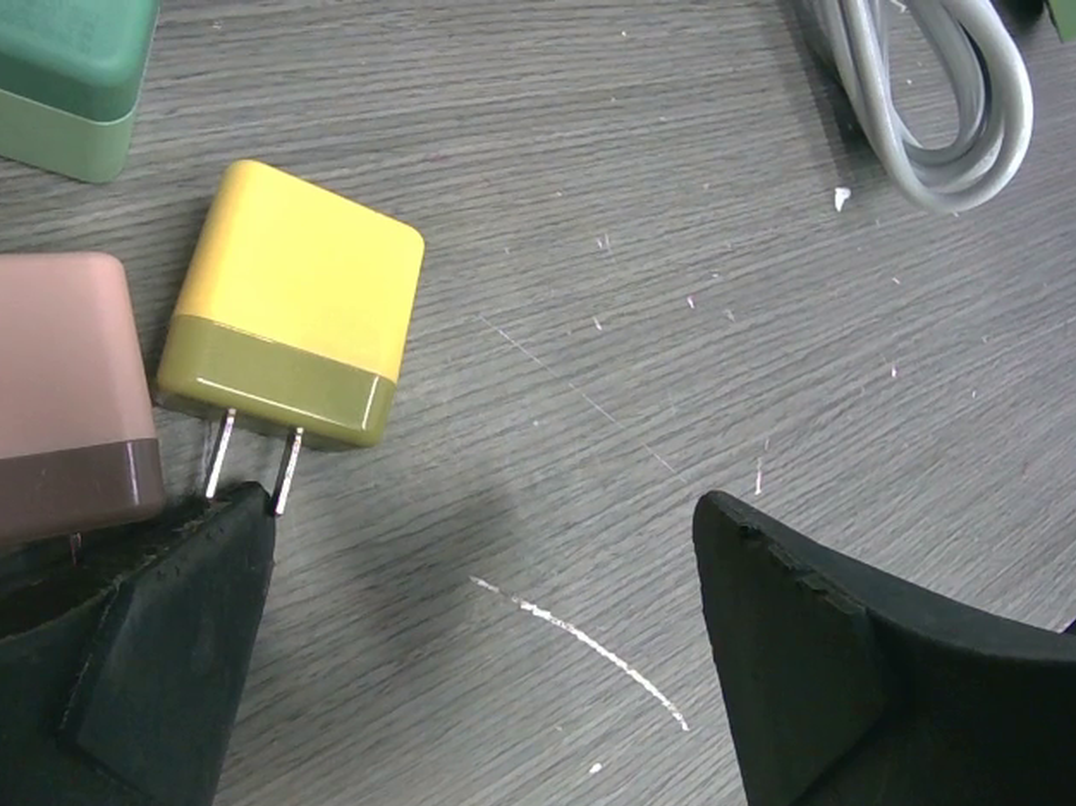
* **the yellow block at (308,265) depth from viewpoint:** 0.133 m
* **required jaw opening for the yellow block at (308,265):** 0.039 m
